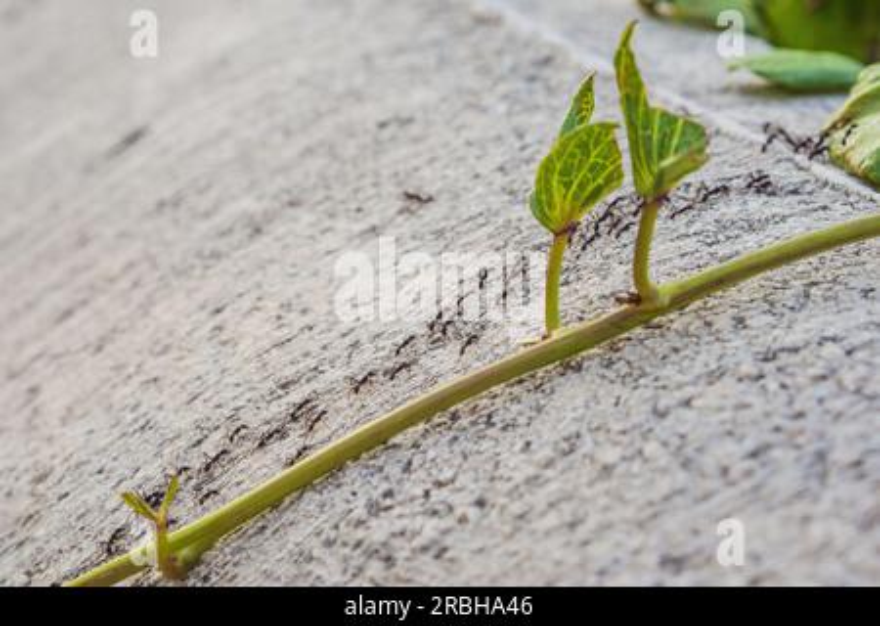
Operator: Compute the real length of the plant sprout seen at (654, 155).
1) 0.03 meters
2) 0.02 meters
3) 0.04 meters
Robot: 3)
